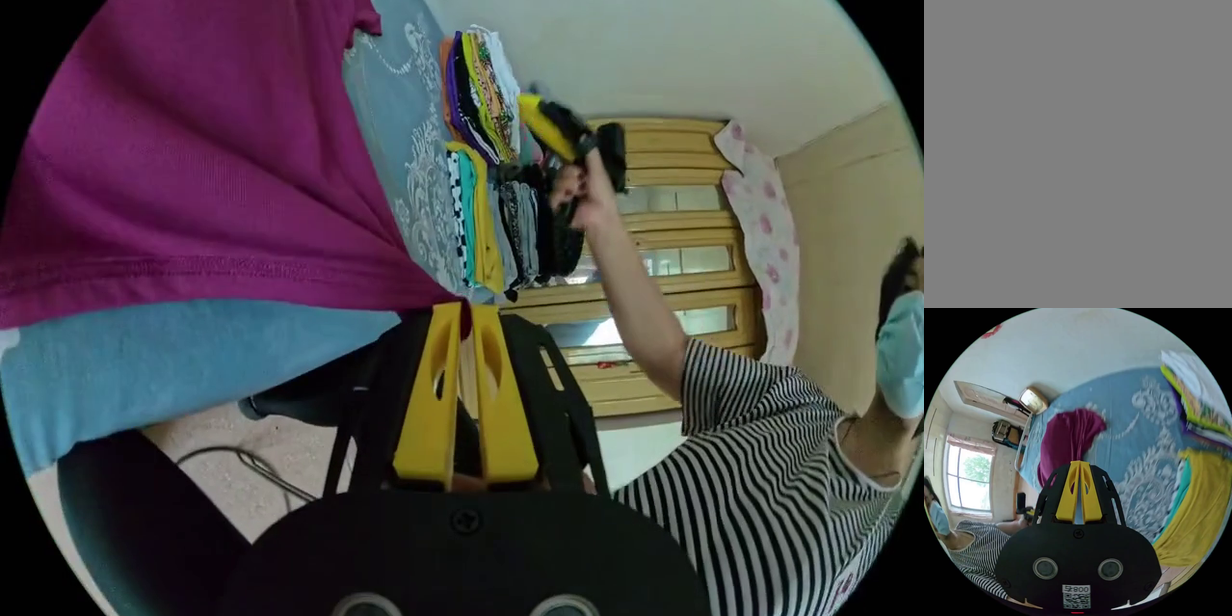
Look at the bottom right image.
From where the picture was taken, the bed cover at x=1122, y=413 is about 48 cm away.
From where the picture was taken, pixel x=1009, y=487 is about 376 cm away.
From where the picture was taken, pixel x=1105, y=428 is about 55 cm away.
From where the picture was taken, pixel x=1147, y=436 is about 37 cm away.
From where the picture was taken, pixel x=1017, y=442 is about 305 cm away.
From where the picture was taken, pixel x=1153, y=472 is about 34 cm away.
